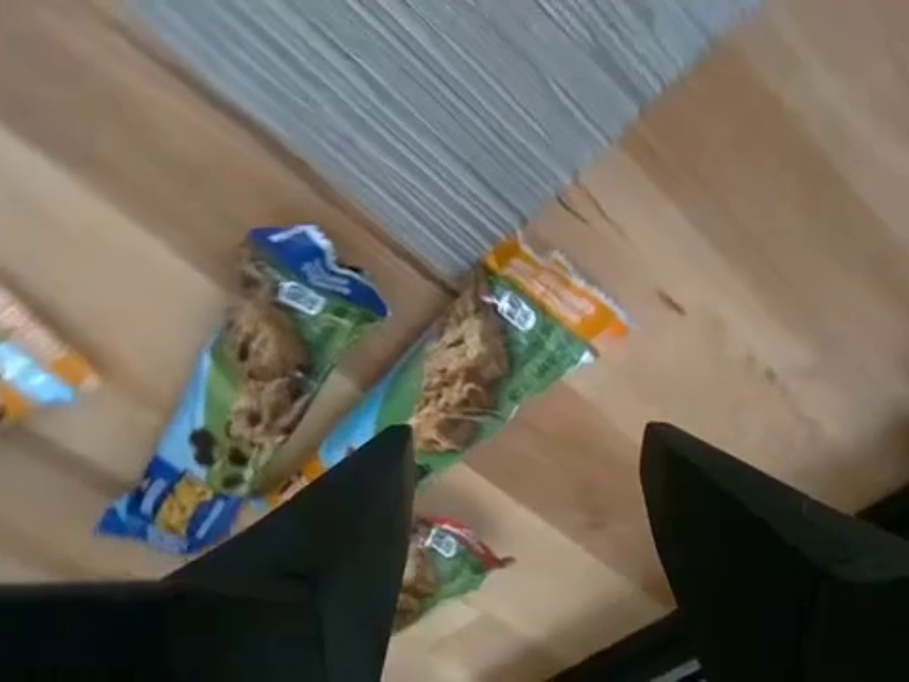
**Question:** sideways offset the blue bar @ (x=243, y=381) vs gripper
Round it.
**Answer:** Left by 7 cm.

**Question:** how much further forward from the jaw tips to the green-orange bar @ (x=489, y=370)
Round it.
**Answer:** 6 cm.

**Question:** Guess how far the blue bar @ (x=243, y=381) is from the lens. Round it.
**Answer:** 17 cm.

